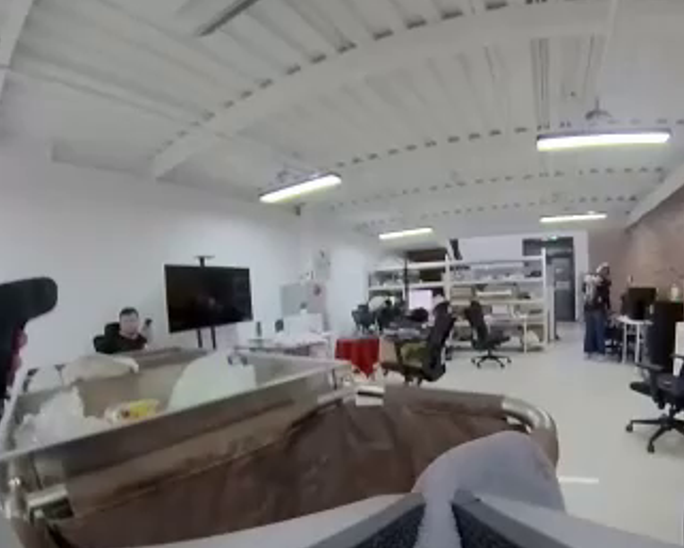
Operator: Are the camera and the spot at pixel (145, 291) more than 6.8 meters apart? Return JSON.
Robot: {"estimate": false}
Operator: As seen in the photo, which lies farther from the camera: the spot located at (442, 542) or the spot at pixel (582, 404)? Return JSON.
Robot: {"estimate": "spot at pixel (582, 404)"}
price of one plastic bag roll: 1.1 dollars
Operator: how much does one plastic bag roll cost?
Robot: one plastic bag roll costs 1.1 dollars.
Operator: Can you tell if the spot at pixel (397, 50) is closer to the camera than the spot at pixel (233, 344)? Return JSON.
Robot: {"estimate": true}
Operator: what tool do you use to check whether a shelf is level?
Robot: a spirit level
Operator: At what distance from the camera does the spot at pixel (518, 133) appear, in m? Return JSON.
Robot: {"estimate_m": 3.01}
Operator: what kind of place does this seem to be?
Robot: an office or workshop space
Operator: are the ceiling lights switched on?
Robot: yes, the ceiling lights are on.
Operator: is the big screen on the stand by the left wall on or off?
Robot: looks off, it's black
